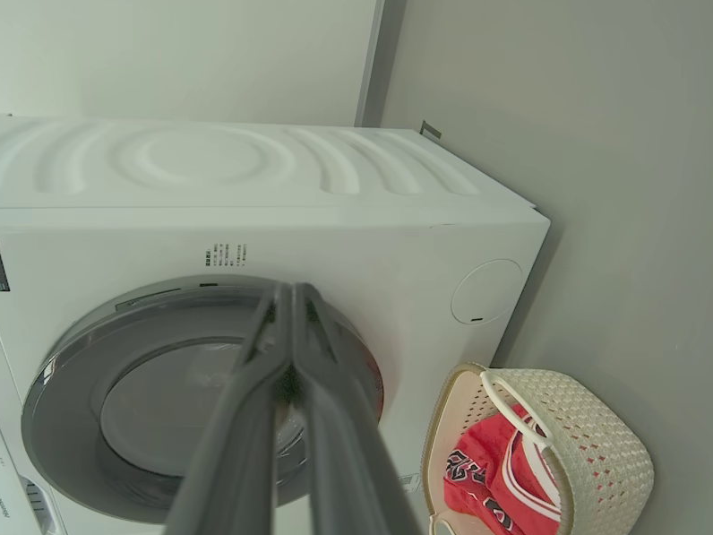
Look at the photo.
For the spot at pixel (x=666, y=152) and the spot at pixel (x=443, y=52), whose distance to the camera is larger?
The spot at pixel (x=443, y=52)
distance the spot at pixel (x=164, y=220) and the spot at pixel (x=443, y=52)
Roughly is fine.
29 inches
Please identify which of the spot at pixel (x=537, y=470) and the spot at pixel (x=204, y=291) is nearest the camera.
The spot at pixel (x=204, y=291)
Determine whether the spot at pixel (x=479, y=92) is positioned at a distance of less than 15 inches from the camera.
No
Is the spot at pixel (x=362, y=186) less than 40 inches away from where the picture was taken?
Yes
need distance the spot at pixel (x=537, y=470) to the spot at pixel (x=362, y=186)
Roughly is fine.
17 inches
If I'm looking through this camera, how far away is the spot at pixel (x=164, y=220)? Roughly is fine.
19 inches
